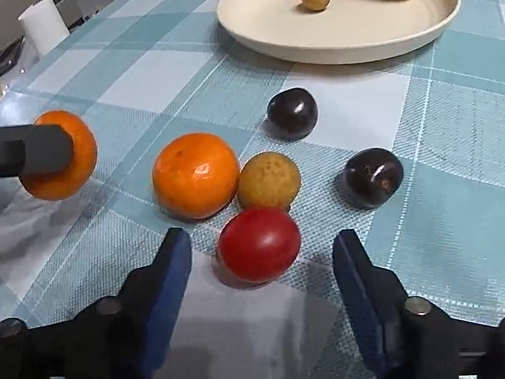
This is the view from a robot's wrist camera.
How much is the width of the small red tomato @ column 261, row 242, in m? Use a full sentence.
Edge to edge, the small red tomato @ column 261, row 242 spans 0.030 m.

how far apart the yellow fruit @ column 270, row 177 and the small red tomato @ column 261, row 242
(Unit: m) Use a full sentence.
Taking depth into account, the yellow fruit @ column 270, row 177 and the small red tomato @ column 261, row 242 are 0.030 m apart.

